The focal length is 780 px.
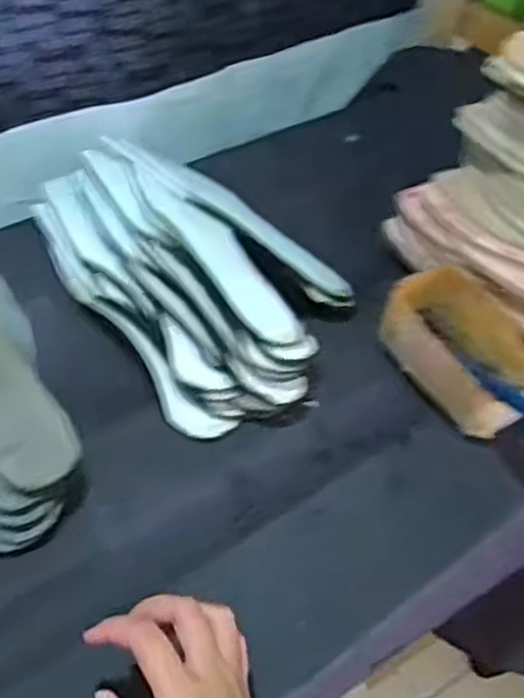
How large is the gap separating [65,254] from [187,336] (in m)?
0.147

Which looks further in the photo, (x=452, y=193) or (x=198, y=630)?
(x=452, y=193)

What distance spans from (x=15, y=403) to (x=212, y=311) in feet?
0.546

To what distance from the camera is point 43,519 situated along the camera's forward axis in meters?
0.519

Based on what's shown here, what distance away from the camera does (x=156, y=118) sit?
1.023 metres

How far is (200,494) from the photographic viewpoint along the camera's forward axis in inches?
22.96

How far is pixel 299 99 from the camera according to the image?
114.3 centimetres

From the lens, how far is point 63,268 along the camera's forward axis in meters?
0.672

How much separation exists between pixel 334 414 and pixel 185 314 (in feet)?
0.518

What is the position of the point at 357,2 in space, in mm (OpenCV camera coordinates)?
(133, -486, 1059)

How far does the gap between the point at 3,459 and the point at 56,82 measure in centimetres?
53.1

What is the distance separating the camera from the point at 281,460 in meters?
0.591

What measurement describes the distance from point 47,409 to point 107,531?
103mm

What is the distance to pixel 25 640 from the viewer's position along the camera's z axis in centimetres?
56.4

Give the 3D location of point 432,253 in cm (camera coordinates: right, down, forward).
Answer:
(15.2, -8.8, 70.8)

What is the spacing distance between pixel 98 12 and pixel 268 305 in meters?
0.450

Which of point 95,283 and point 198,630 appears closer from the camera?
point 198,630

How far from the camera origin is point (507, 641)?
3.877ft

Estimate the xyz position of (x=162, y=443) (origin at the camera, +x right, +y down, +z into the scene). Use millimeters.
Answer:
(-77, 71, 598)

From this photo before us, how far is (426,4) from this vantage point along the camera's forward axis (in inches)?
44.25
